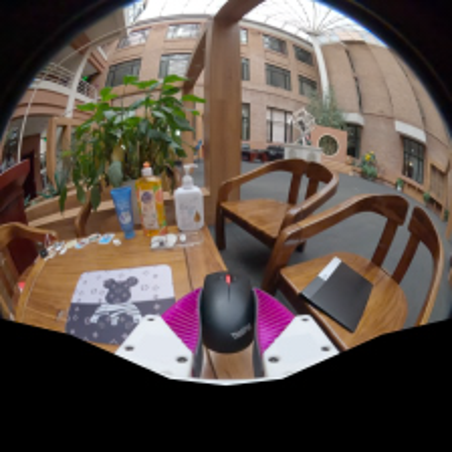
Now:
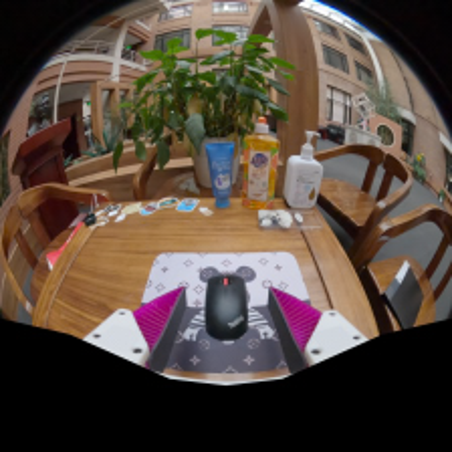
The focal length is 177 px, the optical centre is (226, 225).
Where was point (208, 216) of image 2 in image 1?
[118, 246]
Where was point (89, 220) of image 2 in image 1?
[43, 254]
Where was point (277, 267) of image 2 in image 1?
[154, 275]
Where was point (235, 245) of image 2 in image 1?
[129, 263]
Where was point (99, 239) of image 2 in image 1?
[50, 266]
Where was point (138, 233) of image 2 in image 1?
[72, 261]
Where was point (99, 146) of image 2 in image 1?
[52, 187]
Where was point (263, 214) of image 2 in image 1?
[154, 239]
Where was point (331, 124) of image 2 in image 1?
[271, 145]
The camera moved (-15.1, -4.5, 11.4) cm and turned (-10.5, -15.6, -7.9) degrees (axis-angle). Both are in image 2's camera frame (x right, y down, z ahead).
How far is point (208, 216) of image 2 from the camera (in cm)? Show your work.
In image 1: (118, 246)
Lens distortion: too large to triangulate
Depth by eye ~ 41.7 cm
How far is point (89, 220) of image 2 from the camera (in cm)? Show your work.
In image 1: (43, 254)
Lens distortion: too large to triangulate
Depth by eye ~ 39.2 cm
